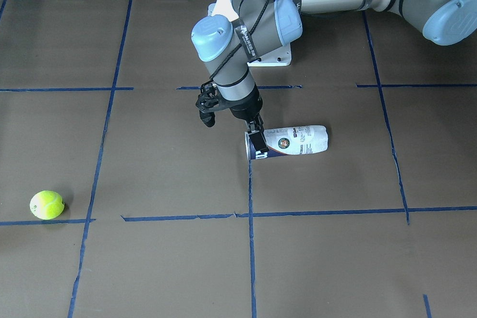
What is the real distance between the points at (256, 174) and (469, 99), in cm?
69.6
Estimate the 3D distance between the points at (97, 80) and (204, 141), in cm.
38.2
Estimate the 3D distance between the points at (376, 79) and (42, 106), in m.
0.980
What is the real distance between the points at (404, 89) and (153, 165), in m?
0.771
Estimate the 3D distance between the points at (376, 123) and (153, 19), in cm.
79.0
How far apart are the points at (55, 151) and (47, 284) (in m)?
0.344
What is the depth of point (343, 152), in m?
0.919
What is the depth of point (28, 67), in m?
0.988
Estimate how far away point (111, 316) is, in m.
0.726
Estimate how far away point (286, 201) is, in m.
0.851
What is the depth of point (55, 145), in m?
0.883
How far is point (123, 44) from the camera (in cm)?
103.6
